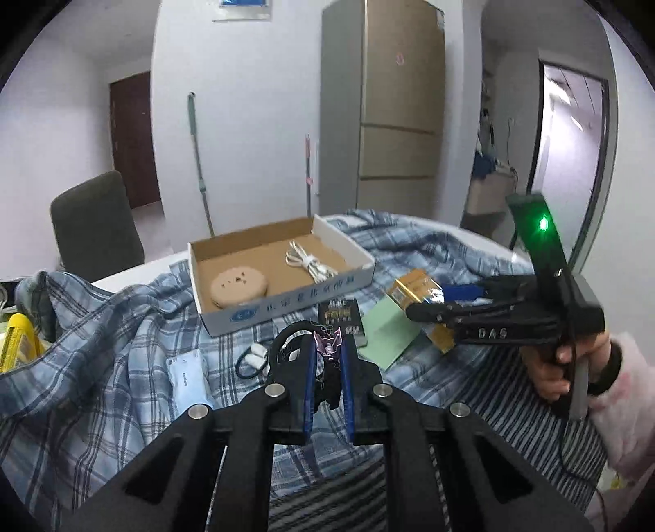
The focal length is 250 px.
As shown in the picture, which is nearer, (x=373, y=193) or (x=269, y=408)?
(x=269, y=408)

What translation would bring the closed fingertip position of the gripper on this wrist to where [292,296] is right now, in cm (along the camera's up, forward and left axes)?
(1.1, 16.8, 4.1)

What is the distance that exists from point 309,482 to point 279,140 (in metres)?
1.485

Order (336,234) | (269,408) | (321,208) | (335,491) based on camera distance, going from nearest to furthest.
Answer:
(269,408)
(335,491)
(336,234)
(321,208)

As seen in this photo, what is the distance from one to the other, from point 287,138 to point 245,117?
0.923 feet

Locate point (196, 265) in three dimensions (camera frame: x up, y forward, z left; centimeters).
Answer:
(1.8, 37.6, 21.5)

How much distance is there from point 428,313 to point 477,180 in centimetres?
185.9

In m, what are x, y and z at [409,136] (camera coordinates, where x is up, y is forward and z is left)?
(0.686, 1.047, -0.403)

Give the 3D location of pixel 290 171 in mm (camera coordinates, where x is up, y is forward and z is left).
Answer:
(626, 1404, 220)

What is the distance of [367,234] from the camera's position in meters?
0.462

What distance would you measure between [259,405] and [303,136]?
1.520 m

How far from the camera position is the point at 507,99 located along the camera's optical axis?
5.067 feet

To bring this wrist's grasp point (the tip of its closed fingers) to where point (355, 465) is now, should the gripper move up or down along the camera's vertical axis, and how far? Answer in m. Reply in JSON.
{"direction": "down", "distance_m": 0.113}

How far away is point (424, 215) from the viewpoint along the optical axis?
1.391 m

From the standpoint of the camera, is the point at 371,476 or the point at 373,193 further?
the point at 373,193

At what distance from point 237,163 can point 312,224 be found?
103.6cm

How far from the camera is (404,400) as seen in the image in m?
0.069

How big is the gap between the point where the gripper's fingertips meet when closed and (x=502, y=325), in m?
0.119

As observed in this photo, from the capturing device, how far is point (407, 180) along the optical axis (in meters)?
1.190

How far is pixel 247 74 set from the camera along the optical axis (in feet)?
3.190

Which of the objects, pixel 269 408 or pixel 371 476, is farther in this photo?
pixel 371 476

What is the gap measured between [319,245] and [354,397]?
39.6 centimetres

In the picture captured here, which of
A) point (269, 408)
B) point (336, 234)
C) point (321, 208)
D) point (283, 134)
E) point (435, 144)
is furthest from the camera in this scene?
point (321, 208)

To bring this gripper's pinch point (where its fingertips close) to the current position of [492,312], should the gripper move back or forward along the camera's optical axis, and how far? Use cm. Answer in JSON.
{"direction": "forward", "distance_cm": 2.8}

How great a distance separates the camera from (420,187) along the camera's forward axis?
1254mm

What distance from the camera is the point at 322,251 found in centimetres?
44.3

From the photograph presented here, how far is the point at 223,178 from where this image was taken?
1244 millimetres
